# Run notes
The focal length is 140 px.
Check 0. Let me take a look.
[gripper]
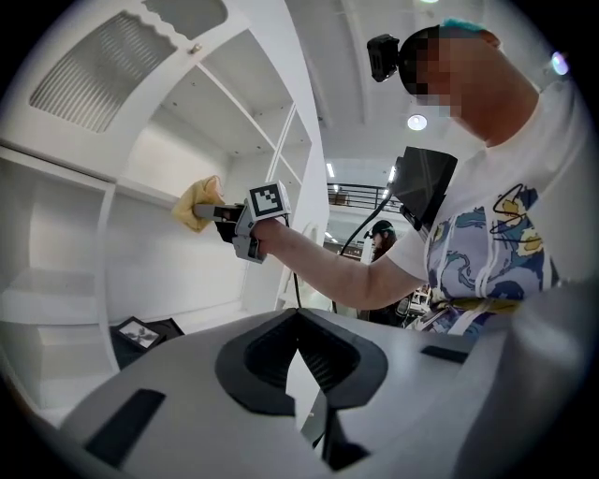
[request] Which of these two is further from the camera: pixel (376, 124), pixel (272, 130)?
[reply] pixel (376, 124)
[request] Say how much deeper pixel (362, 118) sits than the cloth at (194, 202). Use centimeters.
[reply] 307.6
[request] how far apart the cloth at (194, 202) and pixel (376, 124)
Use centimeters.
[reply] 530.8
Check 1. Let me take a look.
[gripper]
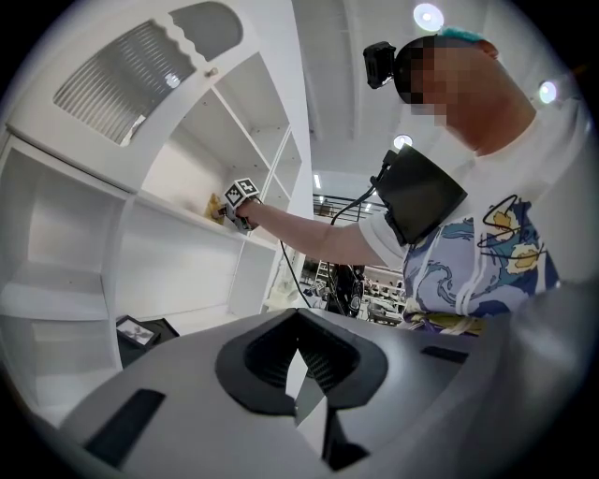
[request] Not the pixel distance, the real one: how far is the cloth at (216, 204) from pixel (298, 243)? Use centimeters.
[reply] 34.8
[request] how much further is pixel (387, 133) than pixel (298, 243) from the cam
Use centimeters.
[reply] 295.3
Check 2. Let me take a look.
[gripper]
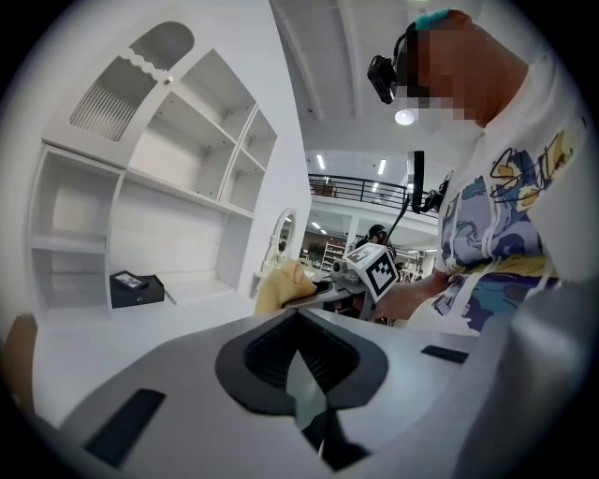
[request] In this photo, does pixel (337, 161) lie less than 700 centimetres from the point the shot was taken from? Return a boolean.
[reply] true
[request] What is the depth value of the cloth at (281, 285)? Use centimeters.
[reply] 19.4
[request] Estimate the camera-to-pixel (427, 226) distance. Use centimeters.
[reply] 356.9
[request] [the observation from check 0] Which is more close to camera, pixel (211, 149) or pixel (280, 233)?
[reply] pixel (280, 233)
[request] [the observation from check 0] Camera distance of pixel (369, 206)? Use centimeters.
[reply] 433.3
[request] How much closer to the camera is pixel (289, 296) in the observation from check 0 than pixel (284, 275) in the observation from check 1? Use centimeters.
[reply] 24.0
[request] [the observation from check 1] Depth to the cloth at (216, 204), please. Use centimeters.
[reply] 47.9
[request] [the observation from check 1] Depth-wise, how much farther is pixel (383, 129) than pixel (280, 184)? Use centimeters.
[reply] 259.2
